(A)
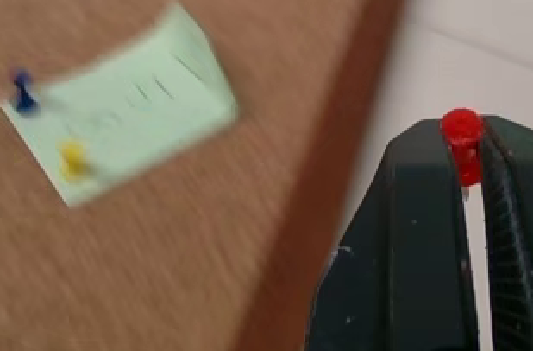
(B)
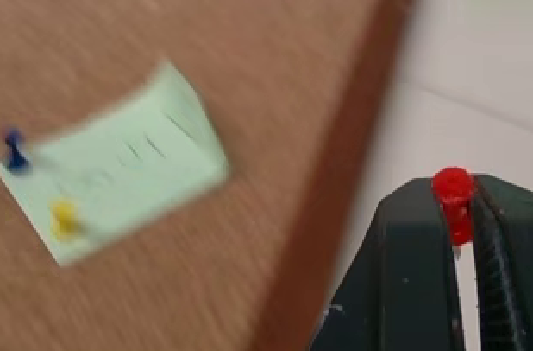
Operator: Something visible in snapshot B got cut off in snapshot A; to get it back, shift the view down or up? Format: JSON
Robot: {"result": "up"}
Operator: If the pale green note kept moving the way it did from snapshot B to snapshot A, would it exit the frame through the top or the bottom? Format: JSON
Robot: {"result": "the top"}
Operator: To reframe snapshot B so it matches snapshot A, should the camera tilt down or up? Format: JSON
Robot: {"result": "down"}
